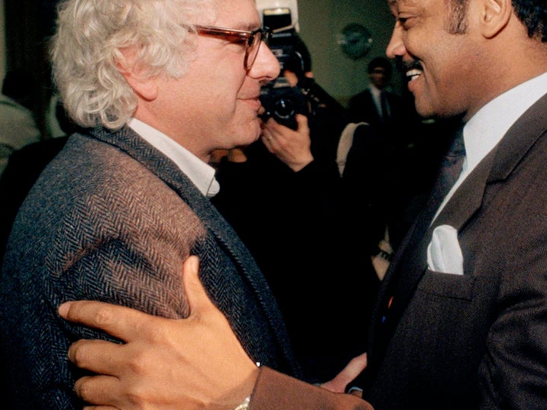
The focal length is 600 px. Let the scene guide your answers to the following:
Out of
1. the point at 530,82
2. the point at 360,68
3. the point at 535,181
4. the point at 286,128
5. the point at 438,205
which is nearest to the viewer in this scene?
the point at 535,181

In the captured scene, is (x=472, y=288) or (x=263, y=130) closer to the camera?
(x=472, y=288)

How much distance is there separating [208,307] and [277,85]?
1.36 m

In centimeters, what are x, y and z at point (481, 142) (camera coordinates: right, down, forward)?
(36, -11, 102)

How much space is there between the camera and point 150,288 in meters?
0.80

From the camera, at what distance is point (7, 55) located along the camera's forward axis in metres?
6.63

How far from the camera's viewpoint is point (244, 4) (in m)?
1.18

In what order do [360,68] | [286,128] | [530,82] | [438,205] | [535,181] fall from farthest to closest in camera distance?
[360,68] → [286,128] → [438,205] → [530,82] → [535,181]

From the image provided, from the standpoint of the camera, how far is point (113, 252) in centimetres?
81

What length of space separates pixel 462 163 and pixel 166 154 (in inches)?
23.3

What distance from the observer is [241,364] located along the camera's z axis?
0.79 m

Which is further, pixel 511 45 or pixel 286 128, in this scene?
pixel 286 128

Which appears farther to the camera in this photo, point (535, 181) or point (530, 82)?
point (530, 82)

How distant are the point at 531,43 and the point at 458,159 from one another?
303 millimetres

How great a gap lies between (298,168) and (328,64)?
603 cm

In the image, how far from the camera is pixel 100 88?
3.70 feet

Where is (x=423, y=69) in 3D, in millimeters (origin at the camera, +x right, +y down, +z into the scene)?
(284, -257, 1110)

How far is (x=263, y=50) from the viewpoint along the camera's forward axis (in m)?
1.34

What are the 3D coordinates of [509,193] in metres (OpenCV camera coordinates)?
(0.35, -0.02, 0.87)

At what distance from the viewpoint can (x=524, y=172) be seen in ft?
2.84

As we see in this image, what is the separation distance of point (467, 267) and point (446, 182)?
0.42 metres

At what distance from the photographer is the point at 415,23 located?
1078mm

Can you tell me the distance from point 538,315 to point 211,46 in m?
0.75
